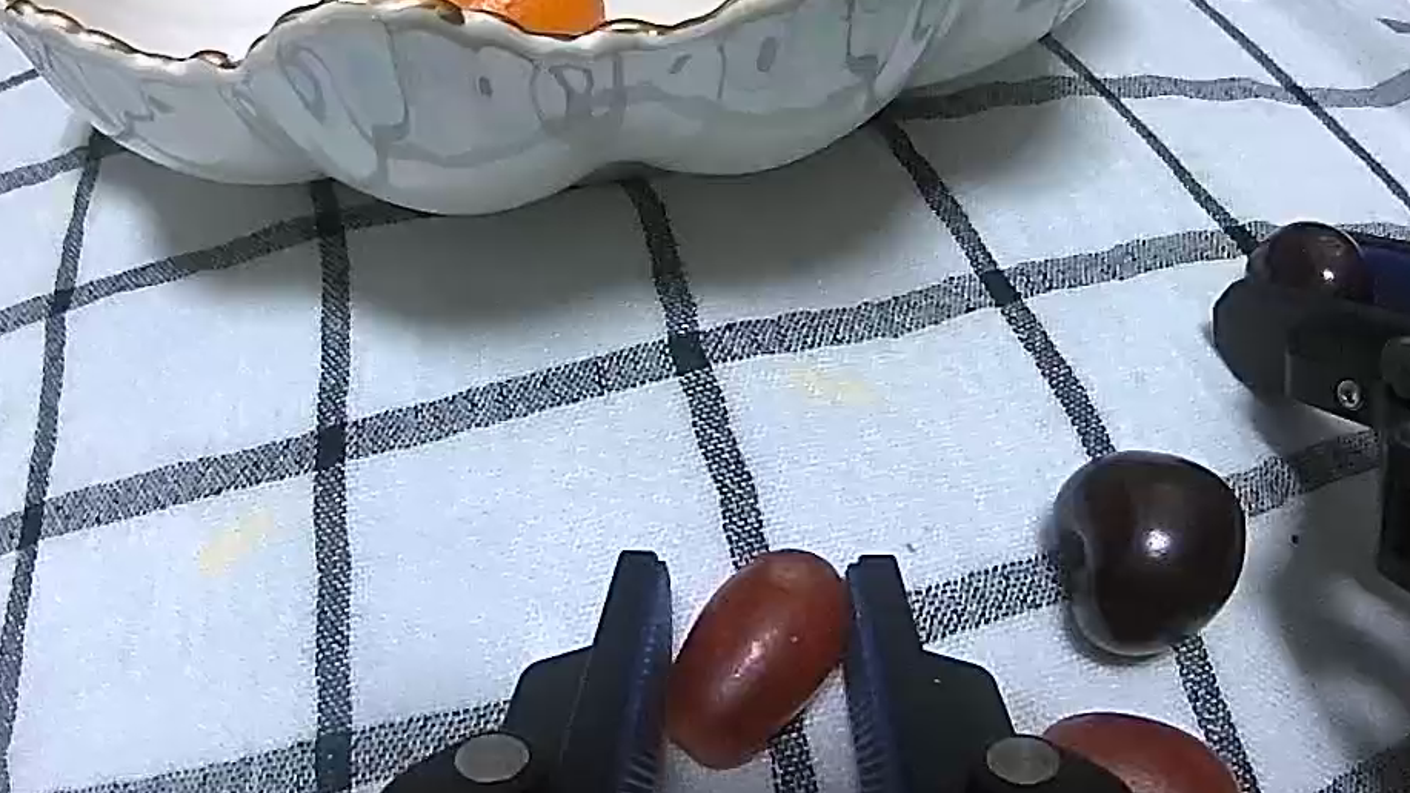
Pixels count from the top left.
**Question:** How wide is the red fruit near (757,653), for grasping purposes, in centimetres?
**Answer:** 1.8 cm

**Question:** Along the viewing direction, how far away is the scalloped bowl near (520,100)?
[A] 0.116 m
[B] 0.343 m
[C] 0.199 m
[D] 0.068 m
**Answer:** [A]

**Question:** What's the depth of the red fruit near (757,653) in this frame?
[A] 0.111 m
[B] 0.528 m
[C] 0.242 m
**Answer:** [A]

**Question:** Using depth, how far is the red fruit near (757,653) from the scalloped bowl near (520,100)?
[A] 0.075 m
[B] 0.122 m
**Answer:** [A]

